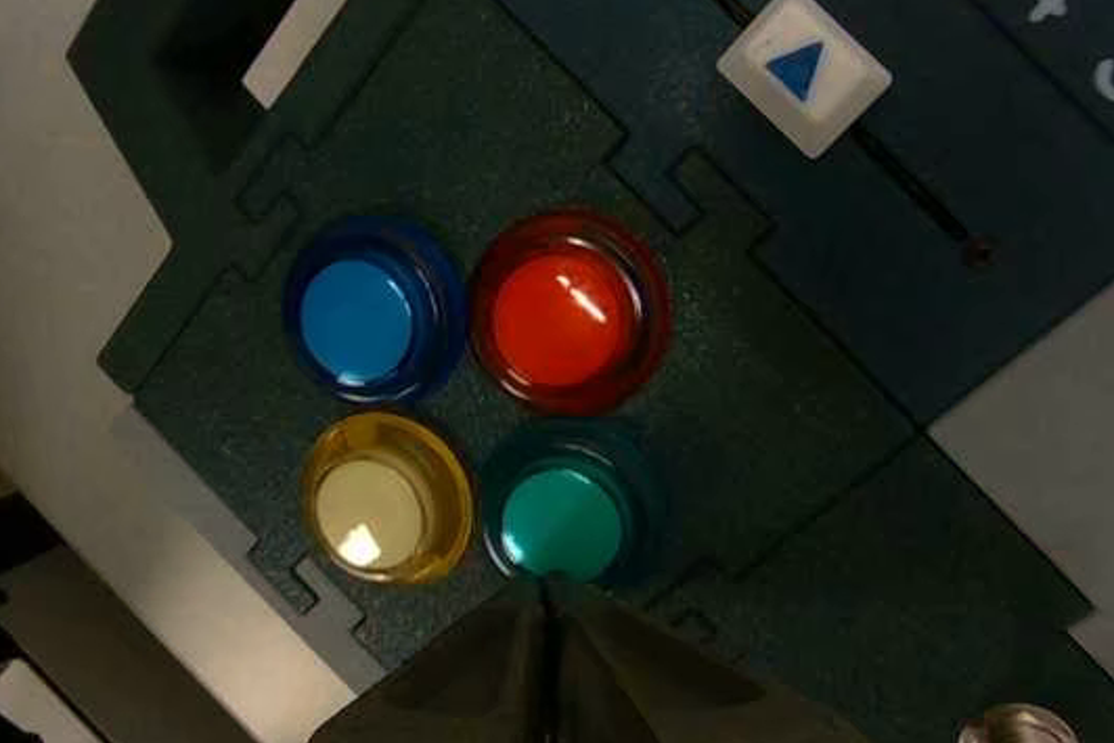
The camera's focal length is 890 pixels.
Q: A horizontal line sweeps down the photo from the top edge. Which of the blue button @ (352,302) or the green button @ (562,518) does it touch first?
A: the blue button
Q: If I stand where the camera is, which way do I move my hand to go from the red button @ (562,314) to the blue button @ (352,302), right or left?
A: left
Q: Which side of the red button @ (562,314), left or right, should a spoon go if it must sit between the red button @ (562,314) and the blue button @ (352,302) in the picture?
A: left
